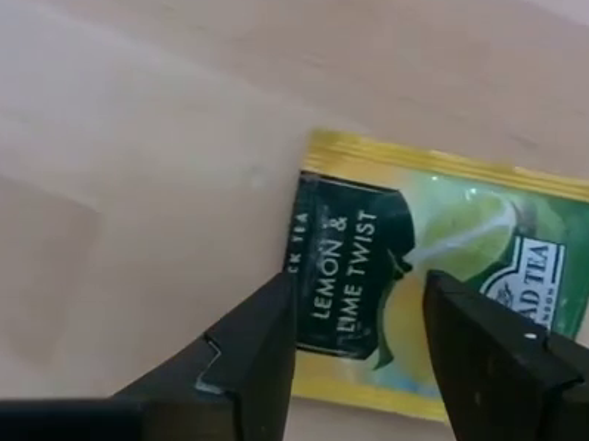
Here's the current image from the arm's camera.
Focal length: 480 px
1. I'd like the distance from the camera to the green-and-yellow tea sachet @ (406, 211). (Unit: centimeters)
~12 centimetres
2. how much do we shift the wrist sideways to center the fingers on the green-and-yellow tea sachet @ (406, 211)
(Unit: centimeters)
right 1 centimetre
